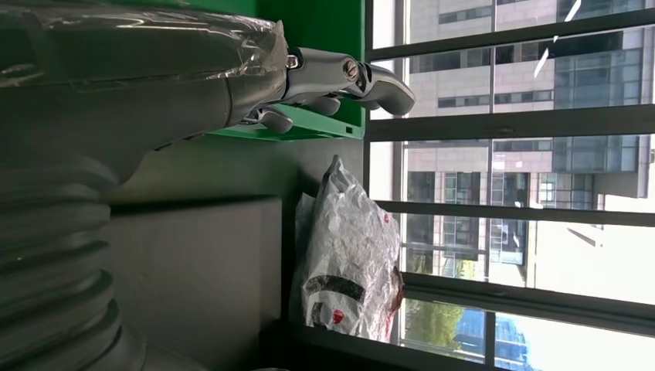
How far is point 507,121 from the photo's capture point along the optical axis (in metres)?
1.397

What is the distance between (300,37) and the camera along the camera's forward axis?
0.415 meters

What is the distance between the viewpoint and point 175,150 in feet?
0.885

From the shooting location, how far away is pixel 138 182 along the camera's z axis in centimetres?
24.1

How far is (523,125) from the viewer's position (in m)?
1.377
